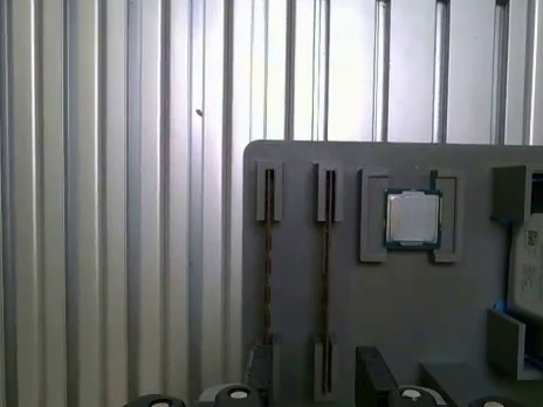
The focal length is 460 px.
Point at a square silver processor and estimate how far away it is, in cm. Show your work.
Location: (412, 214)
Edges: (413, 191), (413, 247)
Size in the image = 247 − 191 = 56 px
Real size ≈ 3.5 cm
Distance from the camera = focal length × real size ÷ size in the image = 460 × 3.5 ÷ 56 = 28.8 cm
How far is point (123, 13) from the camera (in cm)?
28.9
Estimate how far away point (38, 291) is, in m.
0.297
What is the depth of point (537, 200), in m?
0.265
